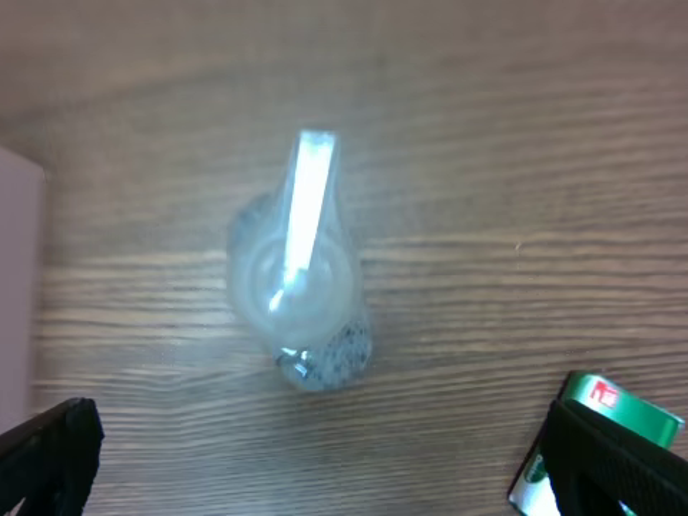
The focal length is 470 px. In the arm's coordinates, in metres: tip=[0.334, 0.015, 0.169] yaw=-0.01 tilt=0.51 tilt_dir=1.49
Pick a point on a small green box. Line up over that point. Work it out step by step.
Small green box: pixel (638, 414)
Spot straight below the gripper: (303, 339)
Error right in the image ≈ 0.179 m
Error up in the image ≈ -0.037 m
Image right, in the arm's axes = (cos(yaw), sin(yaw)) = (cos(-0.01), sin(-0.01)) = (1.000, -0.010)
Image up, in the arm's axes = (-sin(yaw), cos(yaw)) = (0.010, 1.000)
Move = error right × image right + error up × image up = 0.179 × (1.000, -0.010) + (-0.037) × (0.010, 1.000) = (0.179, -0.039) m
Target = tip + move = (0.334, 0.015) + (0.179, -0.039) = (0.513, -0.024) m
Length of the move = √(0.179² + (-0.039)²) = 0.183 m
Lined up already (within 0.02 m)? 0.183 ≥ 0.02, so no
